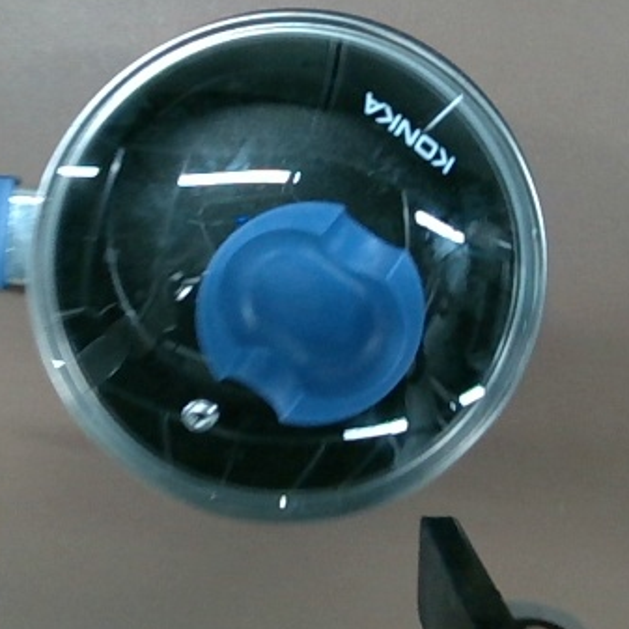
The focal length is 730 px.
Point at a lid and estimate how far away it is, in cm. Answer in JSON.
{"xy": [297, 314], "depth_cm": 19.1}
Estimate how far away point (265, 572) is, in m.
0.355
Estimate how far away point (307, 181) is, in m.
0.226
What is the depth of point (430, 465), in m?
0.241
